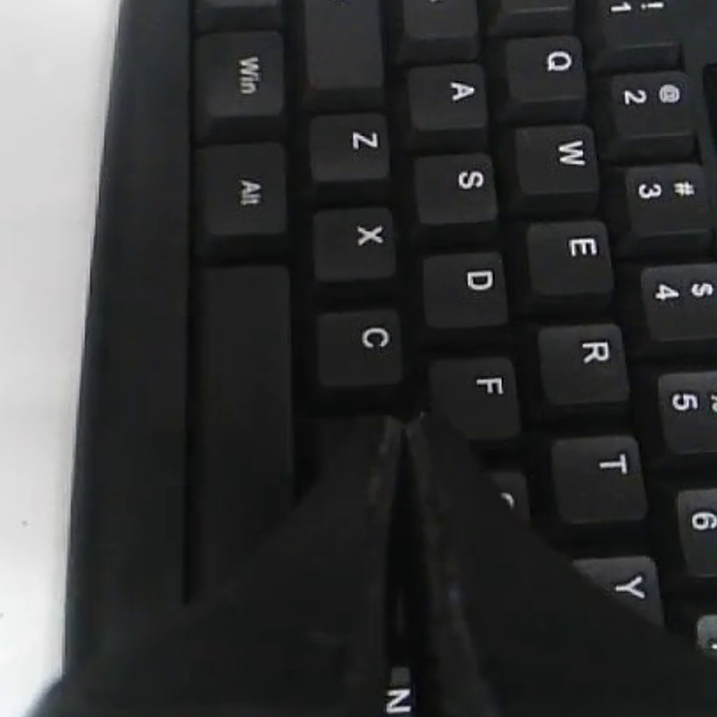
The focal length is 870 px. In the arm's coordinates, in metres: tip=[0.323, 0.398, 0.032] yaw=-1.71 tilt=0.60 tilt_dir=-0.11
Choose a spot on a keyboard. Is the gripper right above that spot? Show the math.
Keyboard: pixel (504, 165)
Spot straight below the gripper: (399, 521)
Gap right in the picture ≈ 0.018 m
Gap up in the picture ≈ 0.063 m
Picture right, in the arm's axes = (cos(yaw), sin(yaw)) = (cos(-1.71), sin(-1.71)) = (-0.139, -0.990)
Picture up, in the arm's axes = (-sin(yaw), cos(yaw)) = (0.990, -0.139)
Move = gap right × picture right + gap up × picture up = 0.018 × (-0.139, -0.990) + 0.063 × (0.990, -0.139) = (0.060, -0.027) m
New position = tip + move = (0.323, 0.398) + (0.060, -0.027) = (0.383, 0.371) m
Distance to move = √(0.060² + (-0.027)²) = 0.066 m
Lined up (within 0.02 m)? 0.066 ≥ 0.02, so no
